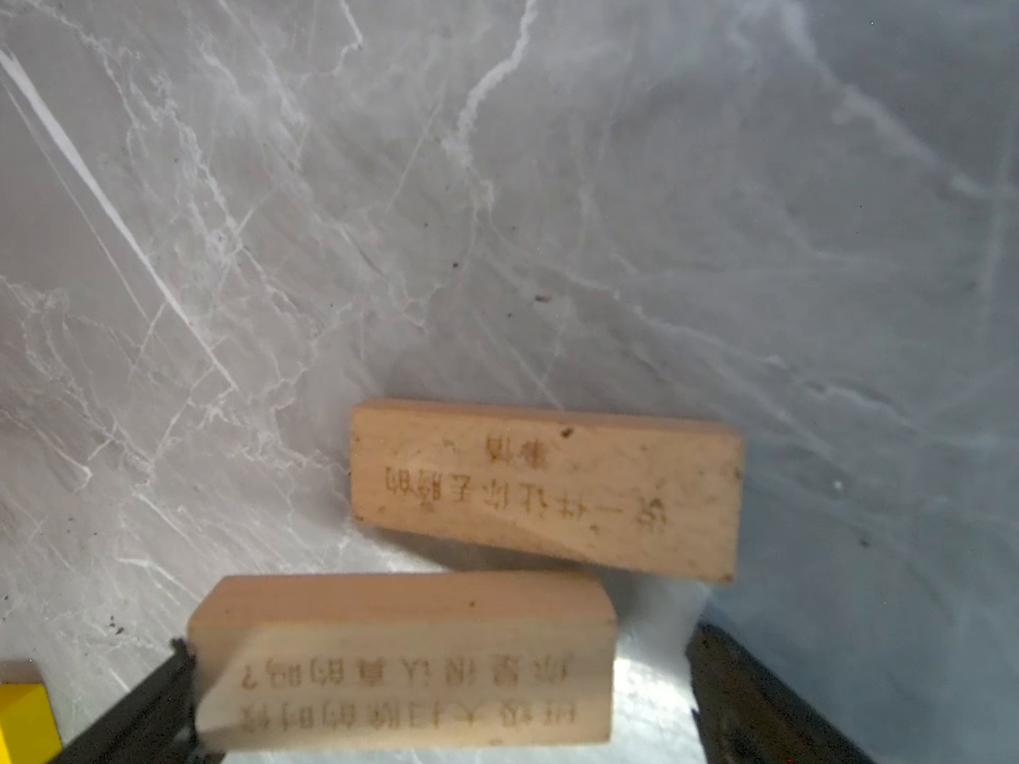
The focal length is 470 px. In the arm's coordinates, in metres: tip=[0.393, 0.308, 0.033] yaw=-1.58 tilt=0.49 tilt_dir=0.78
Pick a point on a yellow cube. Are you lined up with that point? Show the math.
Yellow cube: at (7, 735)
Spot straight below the gripper: (453, 653)
Gap right in the picture ≈ -0.169 m
Gap up in the picture ≈ -0.073 m
Picture right, in the arm's axes = (cos(yaw), sin(yaw)) = (cos(-1.58), sin(-1.58)) = (-0.009, -1.000)
Picture up, in the arm's axes = (-sin(yaw), cos(yaw)) = (1.000, -0.009)
Move = gap right * picture right + gap up * picture up = -0.169 * (-0.009, -1.000) + (-0.073) * (1.000, -0.009) = (-0.071, 0.170) m
Target = tip + move = (0.393, 0.308) + (-0.071, 0.170) = (0.322, 0.478) m
Length of the move = sqrt((-0.071)^2 + 0.170^2) = 0.184 m
Lined up (within 0.02 m)? 0.184 >= 0.02, so no
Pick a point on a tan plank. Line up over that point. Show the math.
Tan plank: at (582, 486)
Spot straight below the gripper: (453, 653)
Gap right in the picture ≈ 0.024 m
Gap up in the picture ≈ 0.033 m
Picture right, in the arm's axes = (cos(yaw), sin(yaw)) = (cos(-1.58), sin(-1.58)) = (-0.009, -1.000)
Picture up, in the arm's axes = (-sin(yaw), cos(yaw)) = (1.000, -0.009)
Move = gap right * picture right + gap up * picture up = 0.024 * (-0.009, -1.000) + 0.033 * (1.000, -0.009) = (0.033, -0.024) m
Target = tip + move = (0.393, 0.308) + (0.033, -0.024) = (0.426, 0.284) m
Length of the move = sqrt(0.033^2 + (-0.024)^2) = 0.041 m
Already lined up (within 0.02 m)? 0.041 >= 0.02, so no
